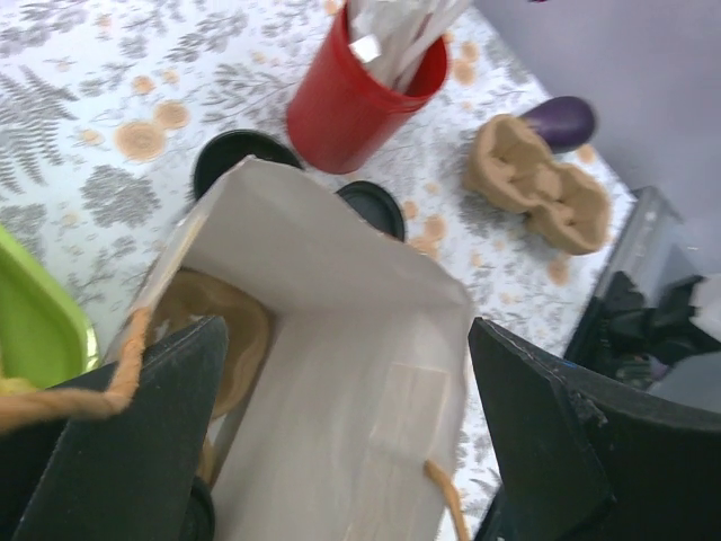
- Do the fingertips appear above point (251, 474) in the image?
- Yes
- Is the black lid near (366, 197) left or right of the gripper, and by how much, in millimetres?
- Right by 15mm
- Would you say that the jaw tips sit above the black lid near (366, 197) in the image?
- No
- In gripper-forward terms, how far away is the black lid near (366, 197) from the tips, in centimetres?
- 26.9cm
